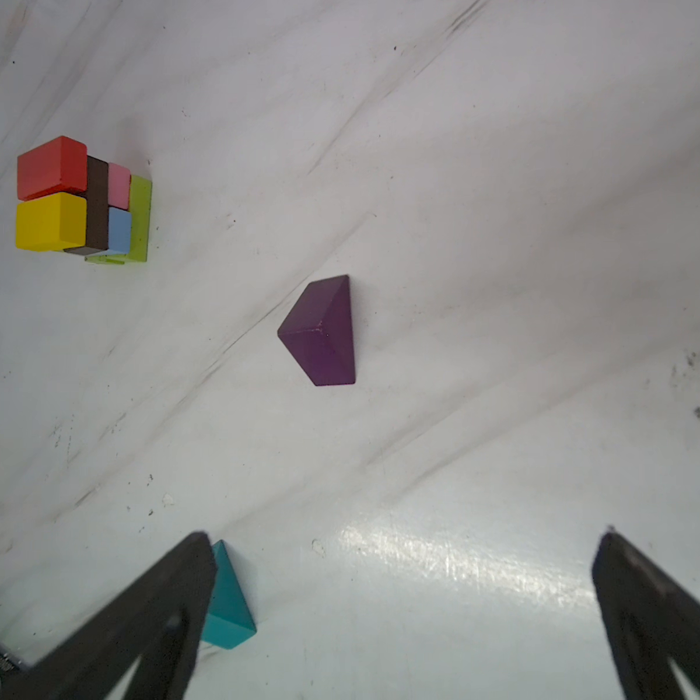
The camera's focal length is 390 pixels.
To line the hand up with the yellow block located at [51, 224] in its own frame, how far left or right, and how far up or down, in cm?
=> left: 22.7 cm, up: 3.0 cm
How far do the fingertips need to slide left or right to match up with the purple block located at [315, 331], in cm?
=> left: 4.0 cm
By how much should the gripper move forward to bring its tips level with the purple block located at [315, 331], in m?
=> 0.114 m
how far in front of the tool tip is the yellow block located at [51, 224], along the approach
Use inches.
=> 7.9 in
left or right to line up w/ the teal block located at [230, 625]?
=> left
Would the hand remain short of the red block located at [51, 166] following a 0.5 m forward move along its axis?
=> no
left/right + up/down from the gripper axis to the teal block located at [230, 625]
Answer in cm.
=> left: 10.2 cm, down: 17.0 cm
